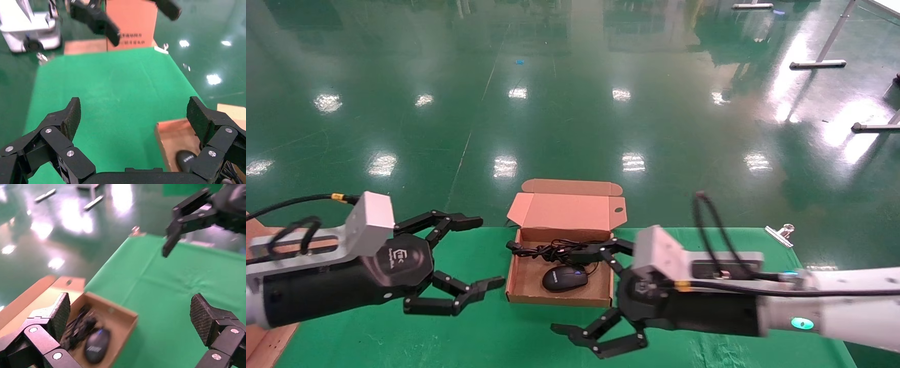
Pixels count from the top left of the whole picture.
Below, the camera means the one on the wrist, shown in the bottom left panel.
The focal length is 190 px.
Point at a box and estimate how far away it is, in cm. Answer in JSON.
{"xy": [125, 317], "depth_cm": 54.7}
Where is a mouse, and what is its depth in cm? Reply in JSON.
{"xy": [96, 344], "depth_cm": 48.1}
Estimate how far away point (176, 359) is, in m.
0.489
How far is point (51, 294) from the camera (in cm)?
65.3
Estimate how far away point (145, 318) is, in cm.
57.9
